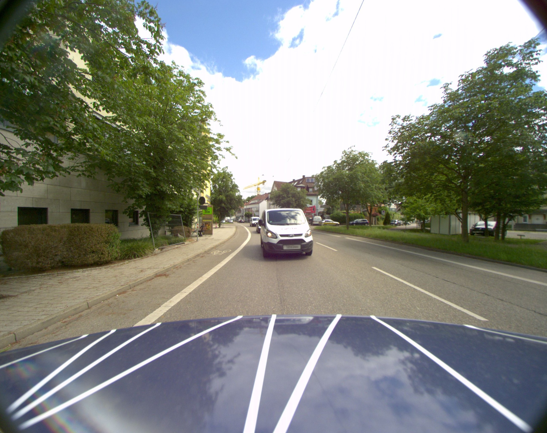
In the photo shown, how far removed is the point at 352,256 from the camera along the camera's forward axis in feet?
26.7

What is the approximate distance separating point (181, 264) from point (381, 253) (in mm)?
8762

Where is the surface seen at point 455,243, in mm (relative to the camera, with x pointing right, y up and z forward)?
(10541, -1422, 11214)

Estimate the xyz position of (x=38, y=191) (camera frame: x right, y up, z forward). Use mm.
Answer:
(-8350, 973, 6793)

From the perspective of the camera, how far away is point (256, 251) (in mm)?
9796

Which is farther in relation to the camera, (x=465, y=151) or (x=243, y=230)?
(x=243, y=230)

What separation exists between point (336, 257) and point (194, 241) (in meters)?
11.0

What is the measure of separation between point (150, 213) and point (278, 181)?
51.8 metres

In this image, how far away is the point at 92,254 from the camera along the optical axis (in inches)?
244

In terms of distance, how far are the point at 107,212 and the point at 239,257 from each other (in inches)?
286

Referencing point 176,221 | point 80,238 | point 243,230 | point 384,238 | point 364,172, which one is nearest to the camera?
point 80,238

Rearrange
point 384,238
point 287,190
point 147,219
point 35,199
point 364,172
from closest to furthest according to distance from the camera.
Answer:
point 35,199, point 147,219, point 384,238, point 364,172, point 287,190

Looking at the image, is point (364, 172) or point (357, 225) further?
point (357, 225)

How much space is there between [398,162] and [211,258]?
35.2ft

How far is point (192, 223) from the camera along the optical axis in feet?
50.9

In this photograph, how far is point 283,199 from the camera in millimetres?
42333

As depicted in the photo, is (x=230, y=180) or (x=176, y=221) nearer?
(x=176, y=221)

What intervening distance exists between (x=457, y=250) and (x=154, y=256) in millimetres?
13959

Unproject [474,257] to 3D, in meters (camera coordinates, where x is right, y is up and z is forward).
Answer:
(8.07, -1.55, 7.74)

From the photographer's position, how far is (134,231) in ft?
37.6

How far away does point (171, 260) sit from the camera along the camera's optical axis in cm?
842

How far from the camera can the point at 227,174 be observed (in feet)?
115

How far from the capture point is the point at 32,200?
21.8 ft
